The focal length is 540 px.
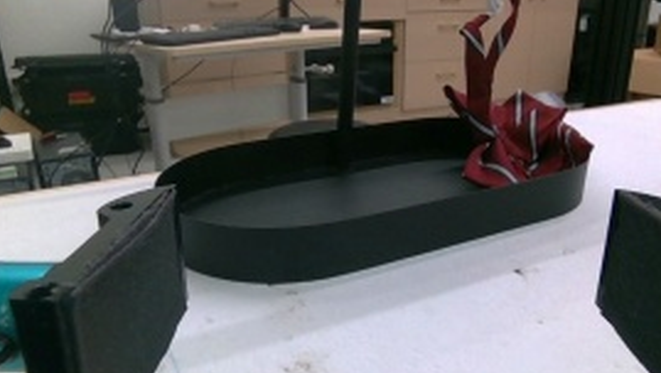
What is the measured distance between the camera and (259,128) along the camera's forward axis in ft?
6.928

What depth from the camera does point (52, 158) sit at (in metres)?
1.571

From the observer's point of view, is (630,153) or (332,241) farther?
(630,153)

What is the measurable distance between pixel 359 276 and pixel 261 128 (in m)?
1.889

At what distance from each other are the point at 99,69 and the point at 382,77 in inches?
52.97

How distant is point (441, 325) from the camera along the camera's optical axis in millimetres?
231

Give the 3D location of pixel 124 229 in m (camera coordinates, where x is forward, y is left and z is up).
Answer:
(0.082, 0.032, -0.007)

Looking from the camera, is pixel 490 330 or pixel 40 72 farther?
pixel 40 72

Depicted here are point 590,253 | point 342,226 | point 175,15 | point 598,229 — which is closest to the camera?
point 342,226

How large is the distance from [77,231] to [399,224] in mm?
200

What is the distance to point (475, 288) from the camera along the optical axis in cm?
25.9

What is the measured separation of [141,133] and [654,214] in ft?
9.370

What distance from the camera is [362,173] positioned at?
41.9 centimetres

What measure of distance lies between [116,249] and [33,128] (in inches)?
109.51

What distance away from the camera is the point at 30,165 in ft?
4.744

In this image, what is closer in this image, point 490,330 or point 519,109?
point 490,330

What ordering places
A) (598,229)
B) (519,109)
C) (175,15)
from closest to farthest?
(598,229)
(519,109)
(175,15)

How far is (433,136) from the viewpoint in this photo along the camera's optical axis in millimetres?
453

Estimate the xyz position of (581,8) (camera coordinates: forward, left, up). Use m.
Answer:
(2.900, -1.377, 0.978)

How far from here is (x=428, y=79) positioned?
8.462 ft

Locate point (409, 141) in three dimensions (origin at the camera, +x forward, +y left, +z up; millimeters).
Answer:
(446, -66, 38)

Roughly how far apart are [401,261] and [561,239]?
0.322 feet

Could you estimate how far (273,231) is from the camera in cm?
25.6
